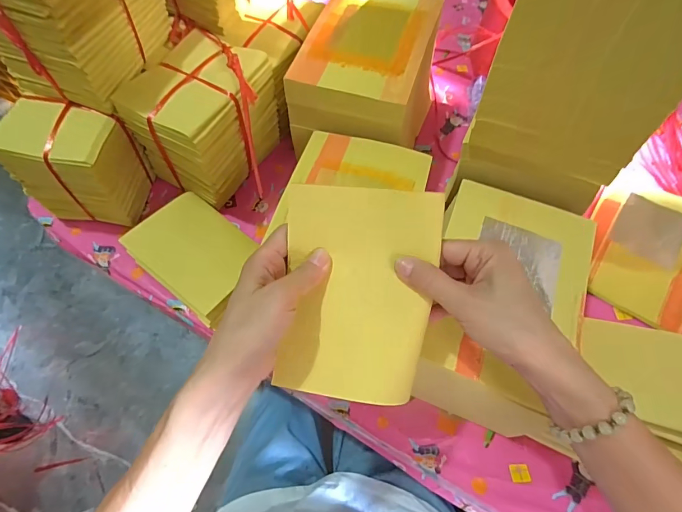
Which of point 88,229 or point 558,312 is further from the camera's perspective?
point 88,229

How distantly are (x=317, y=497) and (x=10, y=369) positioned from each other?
119.2 centimetres

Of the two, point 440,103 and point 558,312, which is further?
point 440,103

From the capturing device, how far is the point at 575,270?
40.1 centimetres

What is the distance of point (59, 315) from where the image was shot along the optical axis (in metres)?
1.230

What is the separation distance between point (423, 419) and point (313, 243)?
0.890 ft

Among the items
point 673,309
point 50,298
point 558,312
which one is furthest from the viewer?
point 50,298

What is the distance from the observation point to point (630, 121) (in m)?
0.349

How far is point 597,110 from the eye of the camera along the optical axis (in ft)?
1.161

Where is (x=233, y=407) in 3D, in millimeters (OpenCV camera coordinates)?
(-75, 106, 261)

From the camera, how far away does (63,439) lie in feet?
3.555

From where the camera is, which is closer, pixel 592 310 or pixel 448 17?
pixel 592 310

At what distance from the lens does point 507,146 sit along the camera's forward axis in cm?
42.3

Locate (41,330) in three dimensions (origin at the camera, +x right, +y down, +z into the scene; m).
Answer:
(-0.985, 0.247, 1.231)

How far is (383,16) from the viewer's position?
527mm

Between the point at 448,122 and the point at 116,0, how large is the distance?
1.634 ft

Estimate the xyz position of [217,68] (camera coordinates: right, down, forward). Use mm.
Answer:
(-155, -236, 471)

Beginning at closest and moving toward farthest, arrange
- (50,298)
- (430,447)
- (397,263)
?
(397,263), (430,447), (50,298)

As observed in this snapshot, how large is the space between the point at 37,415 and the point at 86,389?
130 millimetres

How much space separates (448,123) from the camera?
2.135 feet

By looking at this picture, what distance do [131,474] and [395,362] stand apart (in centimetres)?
19.5

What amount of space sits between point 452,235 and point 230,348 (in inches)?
10.86

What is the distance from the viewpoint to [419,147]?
630 mm
